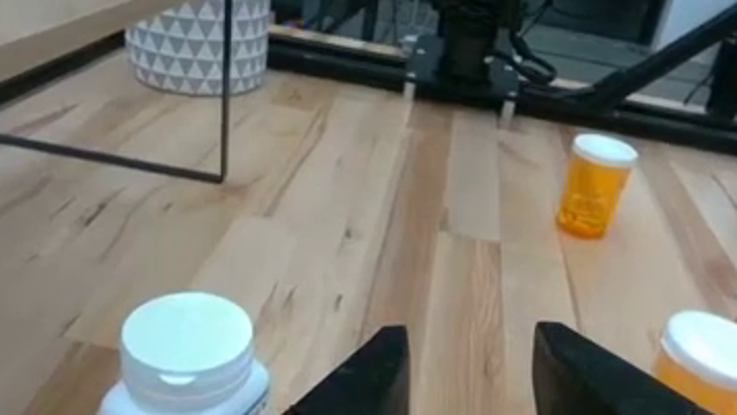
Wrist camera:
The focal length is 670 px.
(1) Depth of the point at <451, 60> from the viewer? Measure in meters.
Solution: The point at <451, 60> sits 0.711m from the camera.
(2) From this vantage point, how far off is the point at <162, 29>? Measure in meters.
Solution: Relative to the camera, the point at <162, 29> sits at a depth of 0.606m.
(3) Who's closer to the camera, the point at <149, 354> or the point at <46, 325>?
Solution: When the point at <149, 354> and the point at <46, 325> are compared by distance to the camera, the closer is the point at <149, 354>.
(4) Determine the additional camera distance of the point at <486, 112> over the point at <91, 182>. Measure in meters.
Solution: The depth gap between the point at <91, 182> and the farther point at <486, 112> is 0.246m.
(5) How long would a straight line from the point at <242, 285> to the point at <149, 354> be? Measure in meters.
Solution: A straight line from the point at <242, 285> to the point at <149, 354> would be 0.184m long.
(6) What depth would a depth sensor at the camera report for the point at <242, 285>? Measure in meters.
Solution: The picture puts the point at <242, 285> at a depth of 0.379m.
